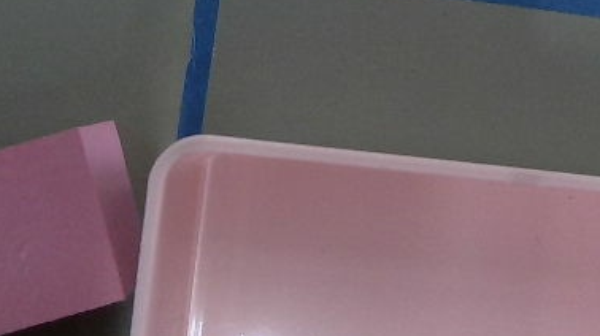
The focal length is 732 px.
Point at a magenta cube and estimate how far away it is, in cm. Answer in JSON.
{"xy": [20, 230], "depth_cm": 24.4}
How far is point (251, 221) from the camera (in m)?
0.304
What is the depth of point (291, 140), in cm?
30.8
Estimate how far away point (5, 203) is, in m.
0.244
